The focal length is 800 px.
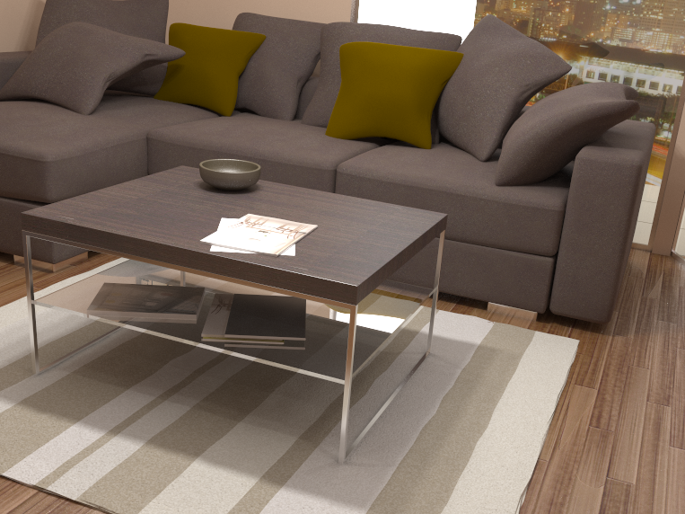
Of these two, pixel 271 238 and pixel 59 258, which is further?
pixel 59 258

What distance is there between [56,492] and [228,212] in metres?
1.02

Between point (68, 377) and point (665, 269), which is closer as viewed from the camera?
point (68, 377)

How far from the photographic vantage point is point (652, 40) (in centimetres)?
426

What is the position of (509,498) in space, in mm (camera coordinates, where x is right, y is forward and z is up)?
(462, 2159, -667)

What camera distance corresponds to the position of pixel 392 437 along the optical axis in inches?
95.8

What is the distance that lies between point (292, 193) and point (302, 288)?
85 centimetres

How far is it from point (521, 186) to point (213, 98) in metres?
1.93

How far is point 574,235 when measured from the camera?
322cm

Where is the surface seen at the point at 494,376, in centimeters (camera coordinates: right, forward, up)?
(55, 287, -43)

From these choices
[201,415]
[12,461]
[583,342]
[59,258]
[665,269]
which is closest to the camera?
[12,461]

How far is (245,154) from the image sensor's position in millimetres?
3721

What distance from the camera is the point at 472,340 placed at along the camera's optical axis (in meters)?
3.16

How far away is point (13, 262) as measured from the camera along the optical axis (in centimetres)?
365

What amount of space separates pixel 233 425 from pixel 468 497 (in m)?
0.75

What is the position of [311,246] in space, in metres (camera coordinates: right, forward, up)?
(-0.09, 2.38, 0.03)

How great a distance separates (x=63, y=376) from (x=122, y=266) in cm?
46

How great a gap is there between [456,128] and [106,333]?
1.93m

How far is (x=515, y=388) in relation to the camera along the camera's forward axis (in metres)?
2.79

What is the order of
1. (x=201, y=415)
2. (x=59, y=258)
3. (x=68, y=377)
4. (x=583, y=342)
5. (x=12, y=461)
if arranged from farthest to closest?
1. (x=59, y=258)
2. (x=583, y=342)
3. (x=68, y=377)
4. (x=201, y=415)
5. (x=12, y=461)

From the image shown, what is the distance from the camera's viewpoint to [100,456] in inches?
88.1

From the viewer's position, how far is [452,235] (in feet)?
11.2

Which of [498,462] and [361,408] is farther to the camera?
[361,408]
